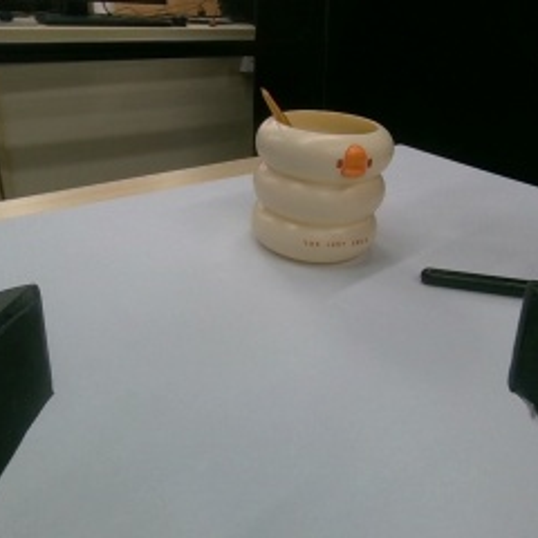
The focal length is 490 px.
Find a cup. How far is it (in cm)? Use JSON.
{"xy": [323, 153], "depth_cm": 33.1}
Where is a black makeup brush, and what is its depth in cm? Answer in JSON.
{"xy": [474, 283], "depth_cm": 34.9}
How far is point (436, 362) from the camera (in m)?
0.281
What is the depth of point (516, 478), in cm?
21.4
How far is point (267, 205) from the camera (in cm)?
37.4
